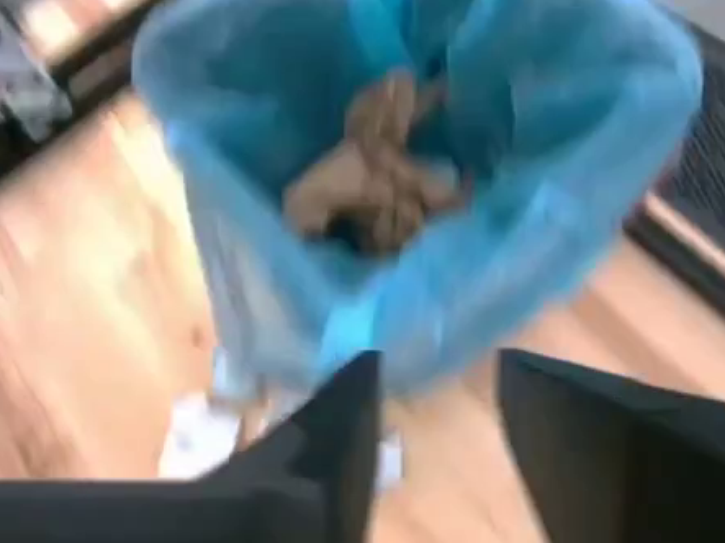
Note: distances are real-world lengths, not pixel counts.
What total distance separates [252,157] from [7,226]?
38.6 centimetres

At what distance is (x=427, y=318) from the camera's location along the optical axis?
0.198 m

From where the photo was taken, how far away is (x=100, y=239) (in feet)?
1.690

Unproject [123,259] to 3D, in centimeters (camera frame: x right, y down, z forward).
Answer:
(-22.1, -1.1, 50.3)

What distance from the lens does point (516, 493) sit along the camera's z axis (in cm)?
37.6

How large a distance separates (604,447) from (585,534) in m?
0.011

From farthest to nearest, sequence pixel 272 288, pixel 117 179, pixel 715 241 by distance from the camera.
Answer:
1. pixel 117 179
2. pixel 715 241
3. pixel 272 288

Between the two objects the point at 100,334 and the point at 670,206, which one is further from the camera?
the point at 100,334

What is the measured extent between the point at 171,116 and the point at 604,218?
7.70 inches

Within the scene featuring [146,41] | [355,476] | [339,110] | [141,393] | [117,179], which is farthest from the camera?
[117,179]

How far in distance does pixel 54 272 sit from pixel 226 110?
338 mm

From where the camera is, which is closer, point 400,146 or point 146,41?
point 146,41

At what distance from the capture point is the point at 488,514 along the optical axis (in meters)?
0.375

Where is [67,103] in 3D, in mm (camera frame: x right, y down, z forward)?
(-295, -168, 548)

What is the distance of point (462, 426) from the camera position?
39.8cm

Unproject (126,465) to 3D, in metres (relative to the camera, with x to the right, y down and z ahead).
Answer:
(-0.190, 0.157, 0.435)

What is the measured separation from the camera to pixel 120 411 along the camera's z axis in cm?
45.1

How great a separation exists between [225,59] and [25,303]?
1.194 feet

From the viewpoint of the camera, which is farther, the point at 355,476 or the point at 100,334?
the point at 100,334

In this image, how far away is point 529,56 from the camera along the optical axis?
256mm

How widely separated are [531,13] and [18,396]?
1.633 ft

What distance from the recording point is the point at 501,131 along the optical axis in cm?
30.5

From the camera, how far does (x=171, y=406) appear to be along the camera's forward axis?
0.445m
